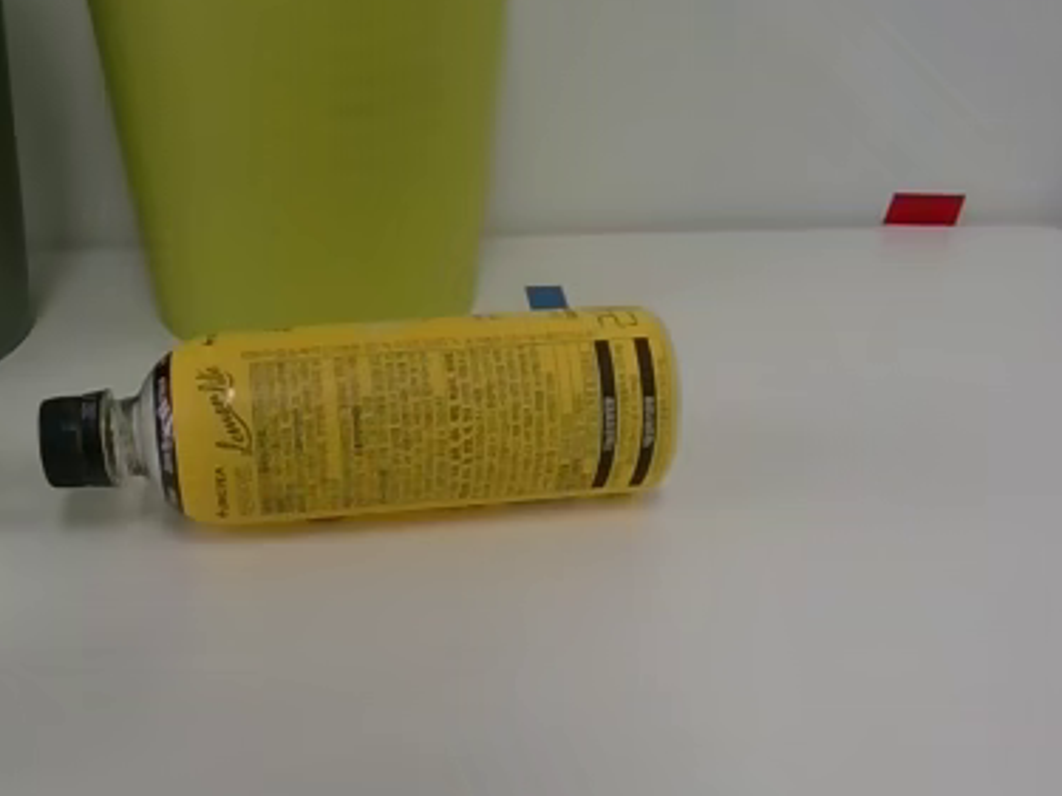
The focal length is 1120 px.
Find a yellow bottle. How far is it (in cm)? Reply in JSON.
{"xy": [403, 417], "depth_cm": 34.6}
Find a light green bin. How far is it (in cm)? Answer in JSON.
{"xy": [293, 21], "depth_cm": 40.9}
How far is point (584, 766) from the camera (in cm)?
28.5
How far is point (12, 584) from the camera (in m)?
0.35
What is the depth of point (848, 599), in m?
0.34
